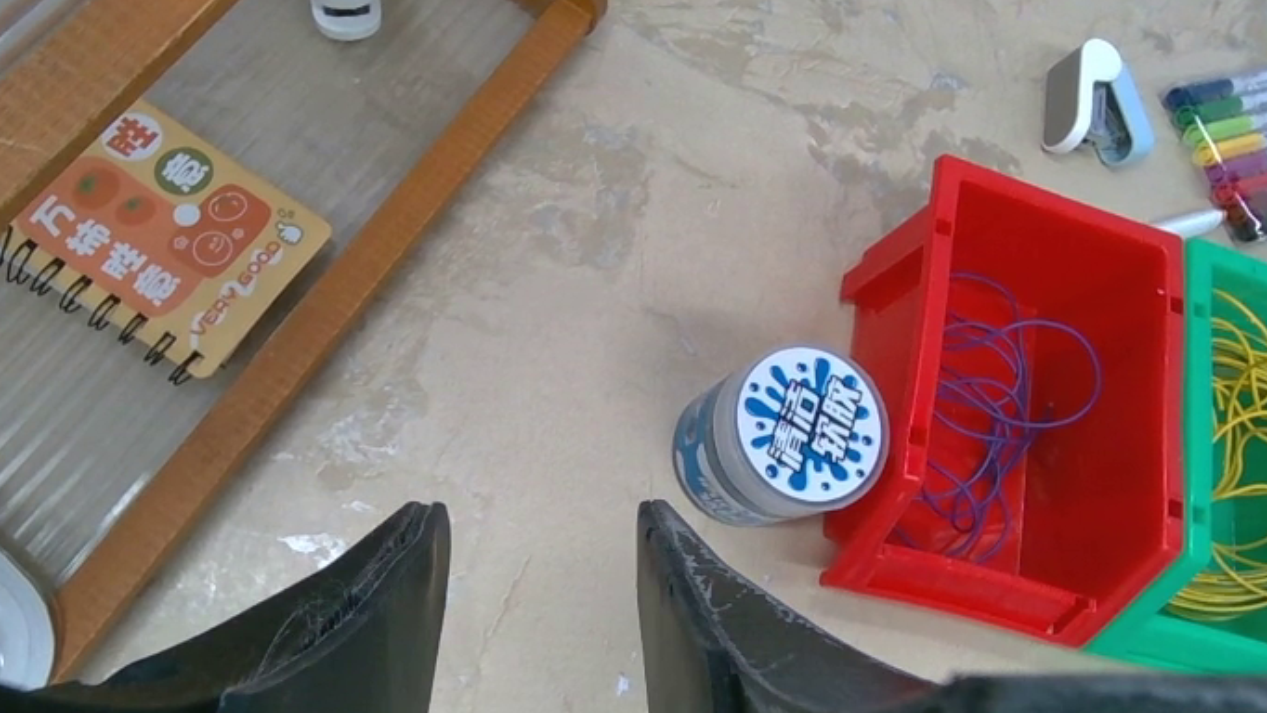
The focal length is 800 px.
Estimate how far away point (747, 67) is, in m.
0.417
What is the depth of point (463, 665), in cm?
31.8
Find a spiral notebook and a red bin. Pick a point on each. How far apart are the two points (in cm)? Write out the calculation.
Spiral notebook: pixel (162, 242), depth ≈ 30.6 cm
Red bin: pixel (1087, 266), depth ≈ 35.8 cm
Difference in the image plane ≈ 39.0 cm
Depth difference = 35.8 - 30.6 = 5.2 cm
Total distance = √(difference in the image plane² + depth difference²) = √(39.0² + 5.2²) = 39.3 cm
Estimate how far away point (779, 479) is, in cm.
28.9
